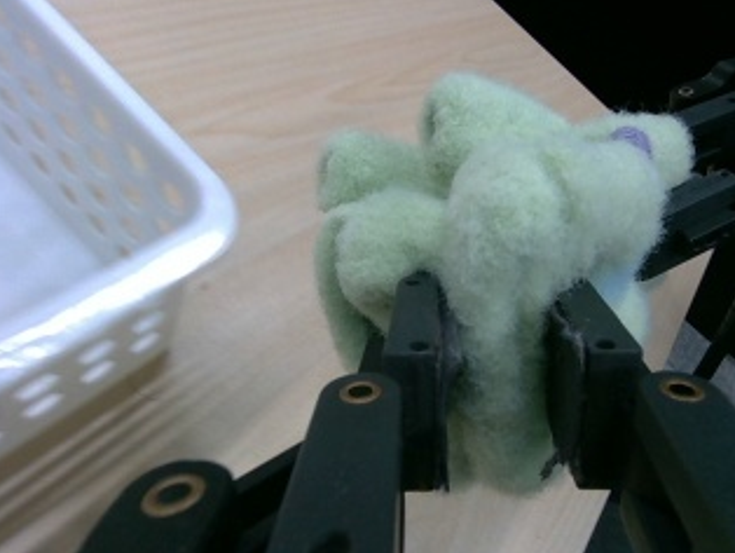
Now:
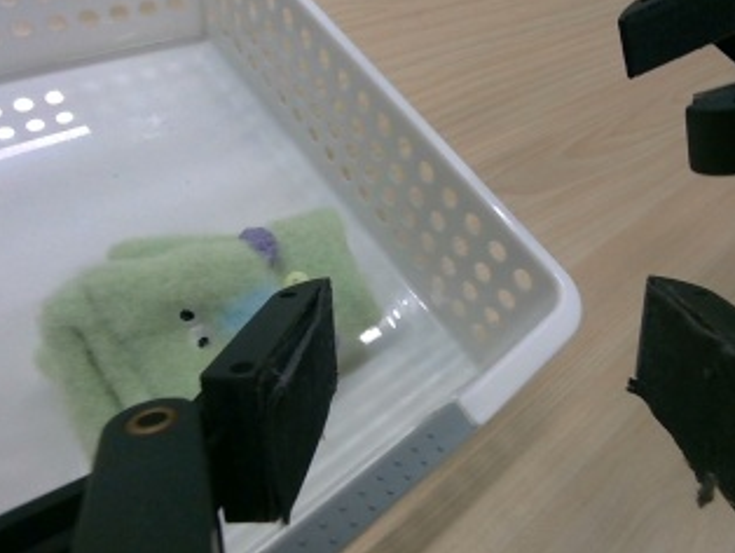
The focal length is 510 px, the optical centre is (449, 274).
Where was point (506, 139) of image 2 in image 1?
[253, 74]
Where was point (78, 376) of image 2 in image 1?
out of view
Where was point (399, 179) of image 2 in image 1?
[12, 70]
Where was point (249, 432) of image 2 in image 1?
on the gripper
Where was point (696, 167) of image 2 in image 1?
moved
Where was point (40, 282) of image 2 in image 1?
out of view
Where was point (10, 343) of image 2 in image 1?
out of view
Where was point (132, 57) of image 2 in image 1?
out of view
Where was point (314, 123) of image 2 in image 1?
out of view
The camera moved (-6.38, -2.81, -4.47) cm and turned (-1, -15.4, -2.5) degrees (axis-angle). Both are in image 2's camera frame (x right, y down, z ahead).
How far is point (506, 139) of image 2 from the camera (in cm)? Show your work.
Match in image 1: (253, 74)
Lens distortion: small
With the camera's turn undone = (253, 74) rotated by (1, 15.4, 2.5) degrees = (406, 71)
Shift in x = 406 - 506 = -100 px
Pixels from centre = 406 - 449 = -43 px
Depth = (focal length * move right - pixels from centre * move ahead) / shift = (510 * (-6.38) - (-43) * (-4.47)) / (-100) = (-3253.8 - 192.21) / (-100) = -3446.01 / (-100) = 34.5 cm
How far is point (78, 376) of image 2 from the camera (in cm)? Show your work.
Match in image 1: out of view, so can't triangulate
Depth by eye: about 15.4 cm
